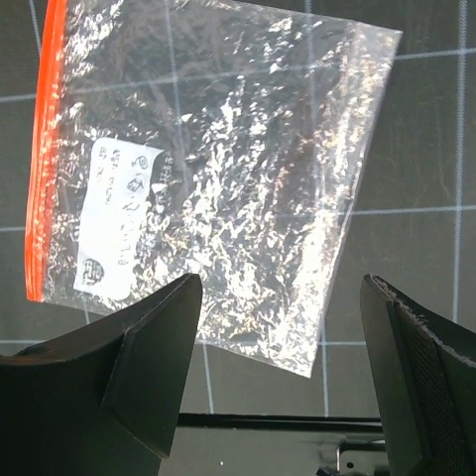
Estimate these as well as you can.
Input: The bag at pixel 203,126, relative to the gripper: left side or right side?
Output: Left, as far as I can tell.
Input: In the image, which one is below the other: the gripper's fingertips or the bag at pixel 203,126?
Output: In the image, the gripper's fingertips are below the bag at pixel 203,126.
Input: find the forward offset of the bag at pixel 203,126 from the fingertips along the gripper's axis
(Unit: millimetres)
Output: 176 millimetres forward.
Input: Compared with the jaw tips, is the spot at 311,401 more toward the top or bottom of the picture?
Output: The spot at 311,401 is nearer the bottom of the picture than the jaw tips.
